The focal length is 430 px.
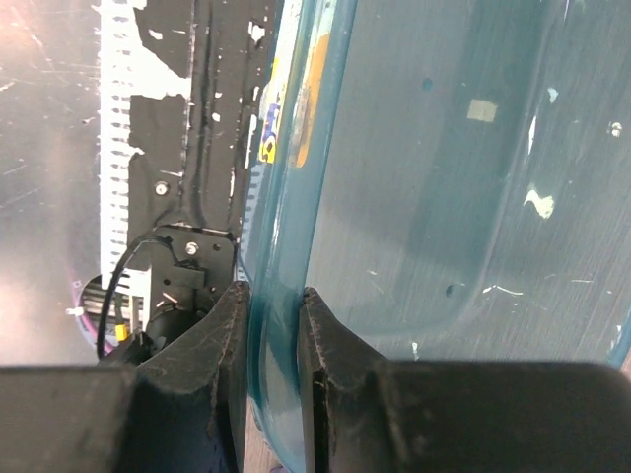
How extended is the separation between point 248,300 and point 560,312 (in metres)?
0.338

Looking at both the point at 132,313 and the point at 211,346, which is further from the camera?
the point at 132,313

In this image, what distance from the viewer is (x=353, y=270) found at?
0.363 meters

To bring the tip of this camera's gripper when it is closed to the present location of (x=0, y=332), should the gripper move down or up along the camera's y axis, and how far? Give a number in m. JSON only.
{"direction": "down", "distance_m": 0.074}

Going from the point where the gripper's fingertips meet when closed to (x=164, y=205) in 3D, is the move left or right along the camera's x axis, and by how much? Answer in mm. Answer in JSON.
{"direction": "left", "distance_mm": 110}

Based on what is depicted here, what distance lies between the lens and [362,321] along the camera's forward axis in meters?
0.379

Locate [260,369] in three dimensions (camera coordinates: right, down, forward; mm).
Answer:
(-16, 39, 124)

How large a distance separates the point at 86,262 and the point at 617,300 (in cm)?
45.3

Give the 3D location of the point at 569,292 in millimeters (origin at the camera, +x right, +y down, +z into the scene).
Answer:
(209, 46, 366)

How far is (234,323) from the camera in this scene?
0.102 metres

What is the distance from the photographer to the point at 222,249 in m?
0.352

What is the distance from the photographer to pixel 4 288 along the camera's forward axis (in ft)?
1.224

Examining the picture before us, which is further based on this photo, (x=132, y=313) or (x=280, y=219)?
(x=132, y=313)

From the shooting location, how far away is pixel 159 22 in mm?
297

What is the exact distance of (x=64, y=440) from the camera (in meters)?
0.029

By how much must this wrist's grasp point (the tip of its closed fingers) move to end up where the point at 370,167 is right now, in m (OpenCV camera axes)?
(0.056, -0.073, 0.186)

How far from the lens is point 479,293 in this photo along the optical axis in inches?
14.47

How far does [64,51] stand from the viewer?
0.304m

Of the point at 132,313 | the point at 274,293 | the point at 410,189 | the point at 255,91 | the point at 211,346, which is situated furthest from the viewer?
the point at 132,313

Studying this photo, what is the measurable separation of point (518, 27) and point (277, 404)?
0.300 metres

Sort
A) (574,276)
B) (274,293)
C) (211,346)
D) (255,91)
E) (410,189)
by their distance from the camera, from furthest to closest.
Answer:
(574,276) > (410,189) > (255,91) > (274,293) > (211,346)

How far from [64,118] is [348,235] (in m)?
0.244

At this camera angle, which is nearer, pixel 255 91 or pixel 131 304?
pixel 255 91

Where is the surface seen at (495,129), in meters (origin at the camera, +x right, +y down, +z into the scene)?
(0.131, -0.078, 0.323)

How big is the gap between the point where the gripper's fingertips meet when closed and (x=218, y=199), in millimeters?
211

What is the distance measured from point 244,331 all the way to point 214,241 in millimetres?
253

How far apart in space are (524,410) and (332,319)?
0.074 meters
